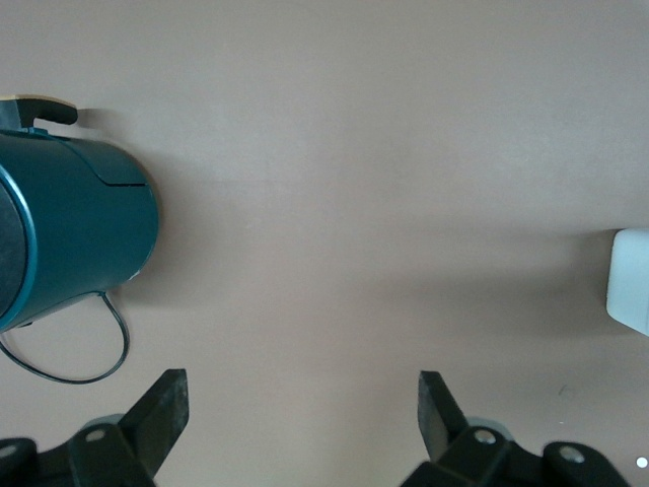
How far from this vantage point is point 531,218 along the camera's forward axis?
1.948ft

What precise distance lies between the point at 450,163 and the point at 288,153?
244 millimetres

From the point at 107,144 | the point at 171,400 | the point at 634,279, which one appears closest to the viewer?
the point at 171,400

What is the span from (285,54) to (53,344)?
598 millimetres

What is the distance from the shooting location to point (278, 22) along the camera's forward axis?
566 millimetres

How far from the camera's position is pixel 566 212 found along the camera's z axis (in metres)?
0.590

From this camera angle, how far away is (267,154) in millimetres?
593

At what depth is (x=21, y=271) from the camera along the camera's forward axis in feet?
1.217

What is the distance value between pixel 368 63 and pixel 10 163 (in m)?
0.454

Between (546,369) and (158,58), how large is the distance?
0.770 meters

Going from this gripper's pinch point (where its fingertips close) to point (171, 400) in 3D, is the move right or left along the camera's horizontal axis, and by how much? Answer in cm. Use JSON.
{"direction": "left", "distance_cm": 4.5}

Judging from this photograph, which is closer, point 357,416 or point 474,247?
point 474,247

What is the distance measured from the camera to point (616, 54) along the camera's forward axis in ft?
1.827

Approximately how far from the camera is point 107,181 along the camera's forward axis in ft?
1.666

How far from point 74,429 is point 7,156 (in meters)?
0.517

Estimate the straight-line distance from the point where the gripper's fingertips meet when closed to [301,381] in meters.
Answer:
0.505

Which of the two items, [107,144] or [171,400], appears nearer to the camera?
[171,400]

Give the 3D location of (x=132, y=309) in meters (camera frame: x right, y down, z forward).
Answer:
(-0.318, 0.101, 0.637)

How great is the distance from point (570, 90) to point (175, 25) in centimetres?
58.3

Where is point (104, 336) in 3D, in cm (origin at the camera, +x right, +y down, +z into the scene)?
(-36.6, 14.5, 64.2)

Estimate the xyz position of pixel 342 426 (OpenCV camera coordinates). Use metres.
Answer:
(0.024, 0.298, 0.652)

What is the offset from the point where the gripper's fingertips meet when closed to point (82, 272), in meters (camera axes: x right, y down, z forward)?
(-0.272, -0.034, 0.285)

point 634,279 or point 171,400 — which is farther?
point 634,279

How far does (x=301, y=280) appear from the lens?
0.619 m

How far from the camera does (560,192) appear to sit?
0.587m

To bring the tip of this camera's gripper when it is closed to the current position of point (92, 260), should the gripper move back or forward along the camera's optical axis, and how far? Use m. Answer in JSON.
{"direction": "forward", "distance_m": 0.298}

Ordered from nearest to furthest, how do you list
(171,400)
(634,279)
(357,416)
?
1. (171,400)
2. (634,279)
3. (357,416)
